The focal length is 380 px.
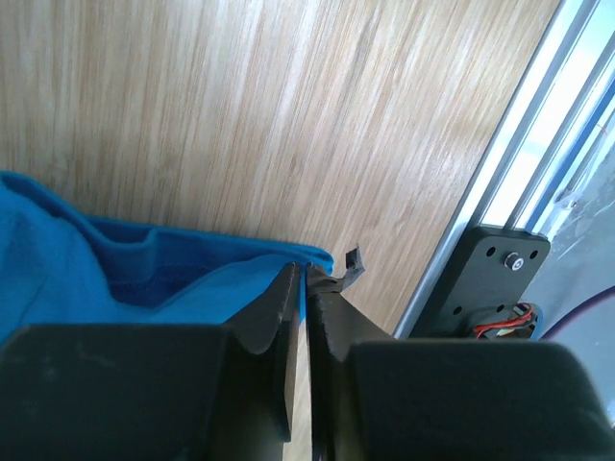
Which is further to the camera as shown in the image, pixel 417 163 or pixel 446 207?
pixel 446 207

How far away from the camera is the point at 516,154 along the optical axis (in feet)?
0.61

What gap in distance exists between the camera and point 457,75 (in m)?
0.15

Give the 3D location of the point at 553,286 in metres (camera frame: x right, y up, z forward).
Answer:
(0.174, -0.040, 0.264)

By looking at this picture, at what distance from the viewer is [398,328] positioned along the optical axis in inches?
8.61

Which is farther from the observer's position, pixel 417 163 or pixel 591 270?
pixel 591 270

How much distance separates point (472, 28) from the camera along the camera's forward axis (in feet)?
0.46

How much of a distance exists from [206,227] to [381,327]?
0.12 metres

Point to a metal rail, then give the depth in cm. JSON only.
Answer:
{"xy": [538, 144], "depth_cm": 18.8}

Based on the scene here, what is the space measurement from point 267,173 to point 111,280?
6.5 cm

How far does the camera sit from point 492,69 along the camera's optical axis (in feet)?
0.51

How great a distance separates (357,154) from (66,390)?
0.429 feet

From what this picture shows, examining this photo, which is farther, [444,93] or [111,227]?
[444,93]

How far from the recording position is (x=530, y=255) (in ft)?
0.74

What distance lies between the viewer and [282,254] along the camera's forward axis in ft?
0.49

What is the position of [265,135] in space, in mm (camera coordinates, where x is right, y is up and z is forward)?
(-15, 32, 129)

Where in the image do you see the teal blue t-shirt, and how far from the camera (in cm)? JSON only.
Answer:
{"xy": [86, 250], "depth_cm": 11.3}

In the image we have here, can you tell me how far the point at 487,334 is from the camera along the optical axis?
0.787 feet

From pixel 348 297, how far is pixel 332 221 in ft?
0.15
